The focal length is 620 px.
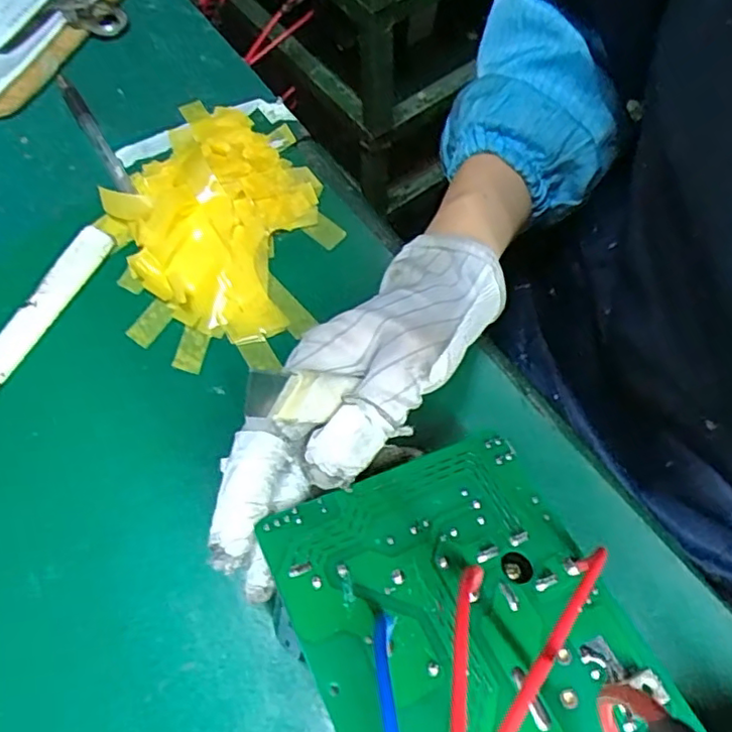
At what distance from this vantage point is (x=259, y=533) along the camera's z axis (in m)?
0.221

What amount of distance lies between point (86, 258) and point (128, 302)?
38 millimetres

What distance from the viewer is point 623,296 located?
1.026 feet

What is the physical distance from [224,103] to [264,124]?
0.041 metres

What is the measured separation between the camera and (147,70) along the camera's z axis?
433mm

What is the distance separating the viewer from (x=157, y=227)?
344 millimetres

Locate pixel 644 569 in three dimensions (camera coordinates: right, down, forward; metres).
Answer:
(0.125, 0.091, 0.278)

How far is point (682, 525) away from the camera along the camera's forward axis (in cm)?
35.5

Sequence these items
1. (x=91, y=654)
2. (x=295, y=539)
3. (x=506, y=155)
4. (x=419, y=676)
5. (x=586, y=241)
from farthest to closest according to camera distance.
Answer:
1. (x=586, y=241)
2. (x=506, y=155)
3. (x=91, y=654)
4. (x=295, y=539)
5. (x=419, y=676)

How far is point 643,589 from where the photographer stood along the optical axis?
10.84 inches

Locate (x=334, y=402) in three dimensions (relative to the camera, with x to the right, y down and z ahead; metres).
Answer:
(-0.012, 0.014, 0.241)

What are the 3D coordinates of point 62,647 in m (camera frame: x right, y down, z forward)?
(-0.133, 0.124, 0.272)

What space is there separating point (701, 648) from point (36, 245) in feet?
1.313

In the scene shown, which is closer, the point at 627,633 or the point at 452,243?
the point at 627,633

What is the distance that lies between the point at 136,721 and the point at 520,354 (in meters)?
0.284

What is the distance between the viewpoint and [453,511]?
0.237 meters

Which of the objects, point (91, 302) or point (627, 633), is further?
point (91, 302)

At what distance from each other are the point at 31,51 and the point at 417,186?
0.386 metres

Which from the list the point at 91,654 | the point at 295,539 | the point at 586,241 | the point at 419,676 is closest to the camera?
the point at 419,676

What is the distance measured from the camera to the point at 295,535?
0.222 meters

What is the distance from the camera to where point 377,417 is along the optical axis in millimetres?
234

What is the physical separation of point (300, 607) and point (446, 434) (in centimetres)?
12.9
